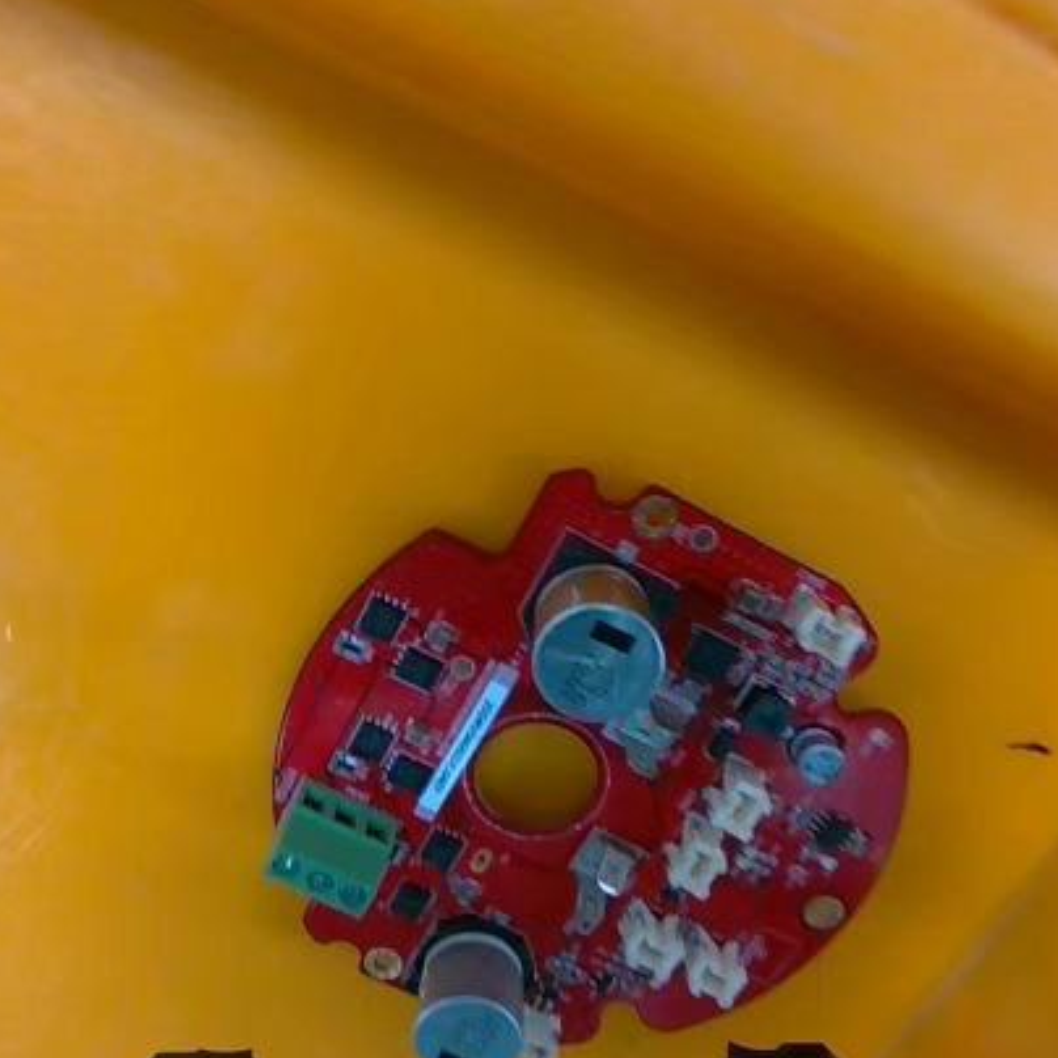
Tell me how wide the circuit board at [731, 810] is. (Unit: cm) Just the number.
9.1

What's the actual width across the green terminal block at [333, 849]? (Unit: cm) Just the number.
1.6

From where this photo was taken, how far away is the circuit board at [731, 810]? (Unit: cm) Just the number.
14.2

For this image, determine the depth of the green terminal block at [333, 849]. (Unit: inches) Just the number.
5.6

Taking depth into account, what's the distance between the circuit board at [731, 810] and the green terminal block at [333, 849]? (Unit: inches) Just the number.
2.2

